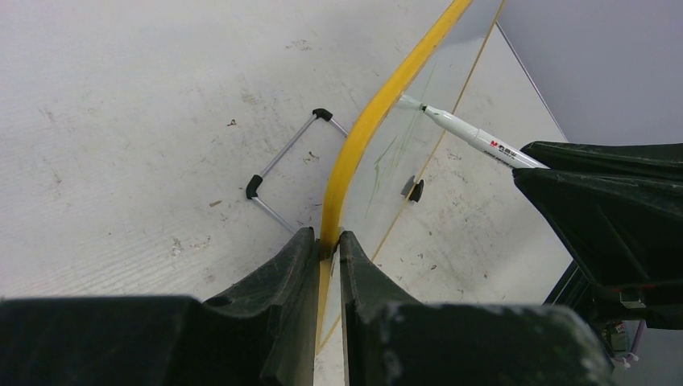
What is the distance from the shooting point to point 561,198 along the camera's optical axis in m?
0.176

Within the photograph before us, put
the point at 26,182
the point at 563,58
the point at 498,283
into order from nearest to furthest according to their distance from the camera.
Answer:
the point at 26,182
the point at 498,283
the point at 563,58

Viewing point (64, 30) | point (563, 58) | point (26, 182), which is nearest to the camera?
point (26, 182)

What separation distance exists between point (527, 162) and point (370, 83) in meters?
0.350

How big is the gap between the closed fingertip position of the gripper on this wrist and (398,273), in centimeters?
28.8

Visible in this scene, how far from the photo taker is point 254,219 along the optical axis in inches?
13.83

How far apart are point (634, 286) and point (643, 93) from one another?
703 millimetres

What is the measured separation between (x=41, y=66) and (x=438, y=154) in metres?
0.466

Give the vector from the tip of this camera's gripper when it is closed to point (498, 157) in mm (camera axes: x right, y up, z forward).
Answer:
(90, 38, 35)

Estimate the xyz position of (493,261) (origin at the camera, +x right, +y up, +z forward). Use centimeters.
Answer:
(22.4, -9.4, 50.6)

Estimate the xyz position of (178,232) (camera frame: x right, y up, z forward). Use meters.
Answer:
(-0.145, -0.031, 0.313)

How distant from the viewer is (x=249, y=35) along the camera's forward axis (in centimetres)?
41.9

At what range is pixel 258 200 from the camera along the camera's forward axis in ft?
1.171

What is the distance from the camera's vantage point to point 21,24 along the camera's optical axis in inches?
11.98

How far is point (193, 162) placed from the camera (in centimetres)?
33.9

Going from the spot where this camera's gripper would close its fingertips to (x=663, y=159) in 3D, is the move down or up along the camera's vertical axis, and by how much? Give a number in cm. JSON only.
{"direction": "up", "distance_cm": 3.5}

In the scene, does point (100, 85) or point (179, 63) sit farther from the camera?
point (179, 63)

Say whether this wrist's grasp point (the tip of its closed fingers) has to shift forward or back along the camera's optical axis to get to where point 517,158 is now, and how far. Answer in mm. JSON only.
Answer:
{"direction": "forward", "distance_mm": 33}

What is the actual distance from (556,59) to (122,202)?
2.843ft

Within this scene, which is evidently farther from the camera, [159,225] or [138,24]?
[138,24]

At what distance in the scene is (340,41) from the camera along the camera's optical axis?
49.3 centimetres

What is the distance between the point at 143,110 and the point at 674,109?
2.882 feet

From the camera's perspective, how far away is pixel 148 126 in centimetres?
32.9

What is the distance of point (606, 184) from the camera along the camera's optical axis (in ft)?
0.539

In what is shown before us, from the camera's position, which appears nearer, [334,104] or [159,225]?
[159,225]

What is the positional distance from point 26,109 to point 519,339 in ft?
1.262

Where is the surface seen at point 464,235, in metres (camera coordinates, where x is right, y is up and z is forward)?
(0.177, -0.054, 0.493)
